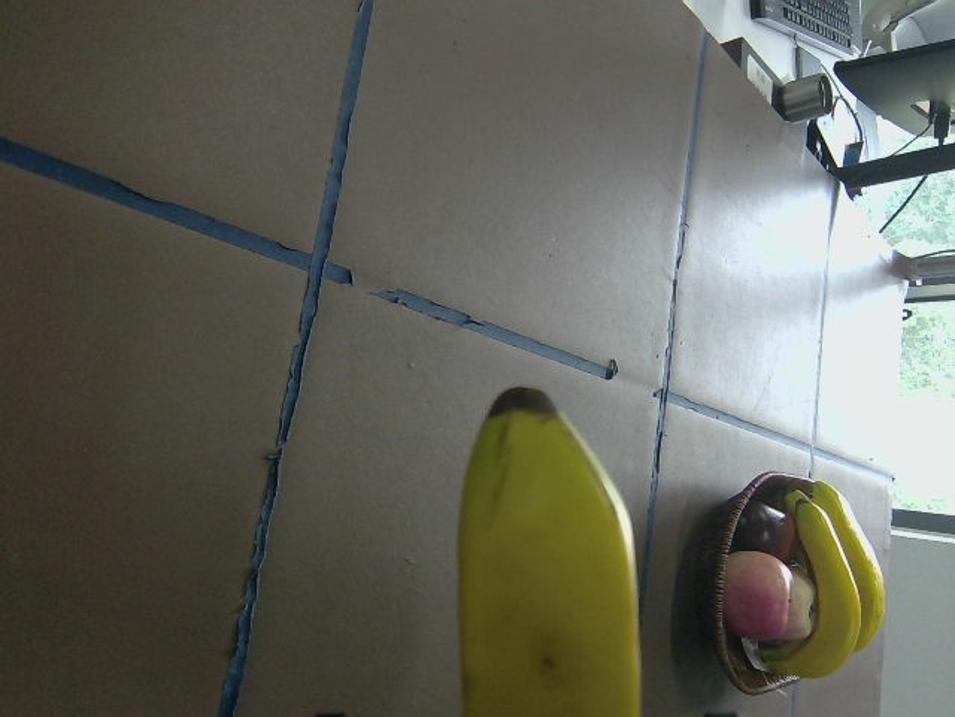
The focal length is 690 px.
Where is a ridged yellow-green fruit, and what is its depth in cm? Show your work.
Position in the image: (545, 541)
Endpoints: (460, 554), (633, 551)
Apparent span = sqrt((633 - 460)^2 + (554 - 551)^2) = 173 px
Actual span ≈ 2.9 cm
Depth = focal length * actual span / apparent span = 690 * 2.9 / 173 = 11.6 cm
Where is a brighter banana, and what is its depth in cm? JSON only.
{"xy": [827, 649], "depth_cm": 71.3}
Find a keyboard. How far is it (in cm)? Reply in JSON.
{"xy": [840, 29], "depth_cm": 130.7}
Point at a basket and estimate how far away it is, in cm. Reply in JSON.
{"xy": [767, 486], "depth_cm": 75.7}
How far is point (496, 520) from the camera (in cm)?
11.7
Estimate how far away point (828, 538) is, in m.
0.728
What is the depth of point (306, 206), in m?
0.394
